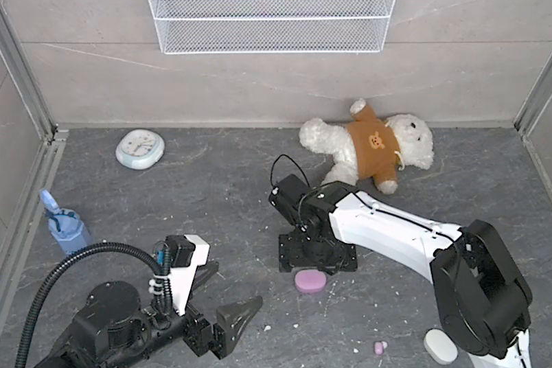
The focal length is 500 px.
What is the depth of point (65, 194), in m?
1.111
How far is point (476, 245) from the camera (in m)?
0.591
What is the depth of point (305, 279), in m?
0.945
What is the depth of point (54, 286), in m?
0.494
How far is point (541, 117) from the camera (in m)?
1.221
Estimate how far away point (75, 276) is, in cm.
97.7
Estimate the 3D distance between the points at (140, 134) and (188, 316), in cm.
65.8
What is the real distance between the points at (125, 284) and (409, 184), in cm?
74.7
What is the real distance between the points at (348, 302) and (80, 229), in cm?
53.9
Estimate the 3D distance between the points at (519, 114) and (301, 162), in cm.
57.3
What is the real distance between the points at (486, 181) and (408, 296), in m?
0.363
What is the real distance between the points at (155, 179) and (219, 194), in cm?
15.3
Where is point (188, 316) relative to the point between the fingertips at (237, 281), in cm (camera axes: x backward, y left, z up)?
9.2, 5.4, -2.1
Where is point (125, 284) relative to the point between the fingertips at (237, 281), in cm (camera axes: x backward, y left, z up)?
14.2, 11.6, 2.9
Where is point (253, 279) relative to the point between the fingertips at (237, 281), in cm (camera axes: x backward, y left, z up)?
-27.7, -1.8, -5.8
